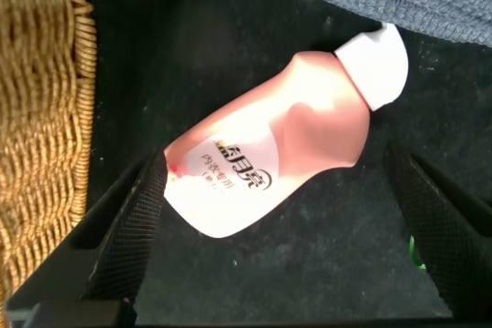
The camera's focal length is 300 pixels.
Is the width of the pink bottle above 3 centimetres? yes
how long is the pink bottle 11.2 centimetres
